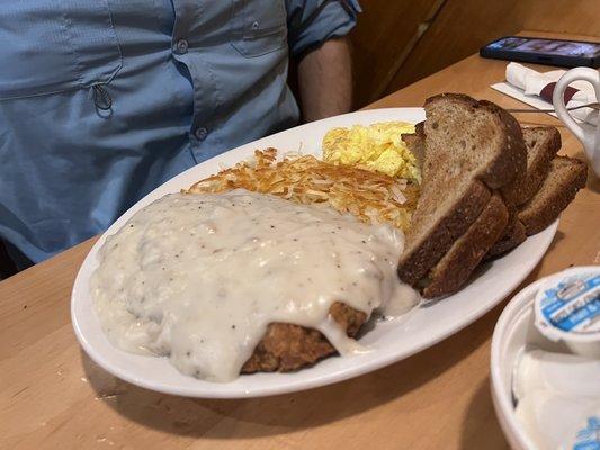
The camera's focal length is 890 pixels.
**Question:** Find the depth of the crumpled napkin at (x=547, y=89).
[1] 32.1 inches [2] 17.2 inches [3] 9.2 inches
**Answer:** [1] 32.1 inches

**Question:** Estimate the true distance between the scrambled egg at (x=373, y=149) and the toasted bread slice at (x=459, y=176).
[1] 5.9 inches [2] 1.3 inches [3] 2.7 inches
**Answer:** [1] 5.9 inches

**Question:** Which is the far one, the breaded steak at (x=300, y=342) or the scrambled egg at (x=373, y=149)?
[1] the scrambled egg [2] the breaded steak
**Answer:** [1] the scrambled egg

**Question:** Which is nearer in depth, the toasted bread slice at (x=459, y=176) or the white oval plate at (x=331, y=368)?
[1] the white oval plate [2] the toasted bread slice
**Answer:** [1] the white oval plate

